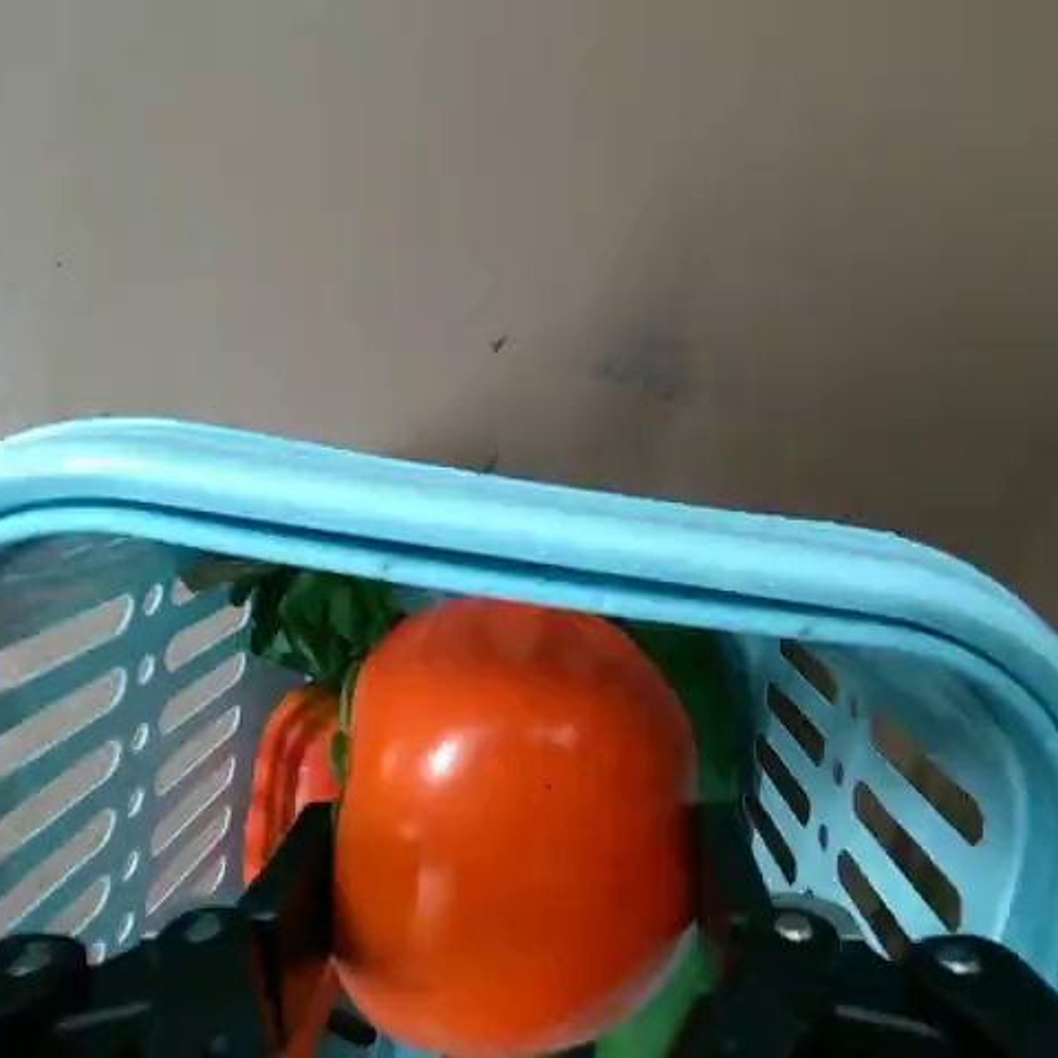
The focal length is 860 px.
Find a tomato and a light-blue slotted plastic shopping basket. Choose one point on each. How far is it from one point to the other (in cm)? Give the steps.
Tomato: at (512, 843), depth: about 12.1 cm
Light-blue slotted plastic shopping basket: at (67, 706), depth: about 17.4 cm
Offset in the image plane: about 9.6 cm
Depth offset = 17.4 - 12.1 = 5.3 cm
Total distance = sqrt(offset in the image plane^2 + depth offset^2) = sqrt(9.6^2 + 5.3^2) = 11.0 cm
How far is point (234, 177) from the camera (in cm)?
24.2
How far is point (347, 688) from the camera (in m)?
0.22
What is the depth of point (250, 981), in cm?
9.1
